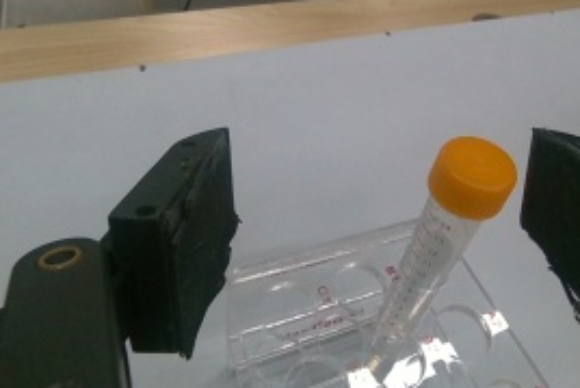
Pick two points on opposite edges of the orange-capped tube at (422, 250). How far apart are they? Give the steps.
Real size: about 6.4 cm
Edges: (376, 320), (494, 143)
Apparent size = sqrt((494 - 376)^2 + (320 - 143)^2) = 213 px
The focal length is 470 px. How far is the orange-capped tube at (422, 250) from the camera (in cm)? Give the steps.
Depth = focal length * real size / apparent size = 470 * 6.4 / 213 = 14.1 cm
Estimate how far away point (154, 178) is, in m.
0.080
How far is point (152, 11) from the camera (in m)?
1.554
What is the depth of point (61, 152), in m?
0.259
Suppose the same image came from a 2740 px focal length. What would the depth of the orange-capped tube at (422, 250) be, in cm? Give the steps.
Depth = focal length * real size / apparent size = 2740 * 6.4 / 213 = 82.3 cm
